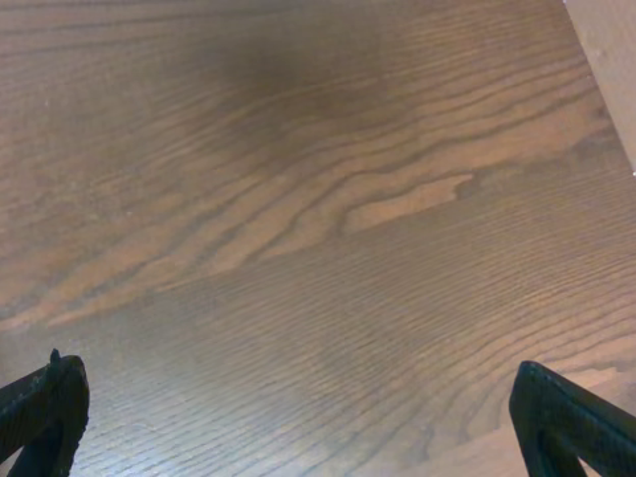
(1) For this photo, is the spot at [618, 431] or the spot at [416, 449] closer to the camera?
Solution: The spot at [618, 431]
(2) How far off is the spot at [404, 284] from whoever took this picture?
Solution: Approximately 341 mm
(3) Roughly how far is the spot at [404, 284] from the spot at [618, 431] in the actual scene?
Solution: Approximately 274 mm
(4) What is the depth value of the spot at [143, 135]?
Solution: Approximately 314 mm
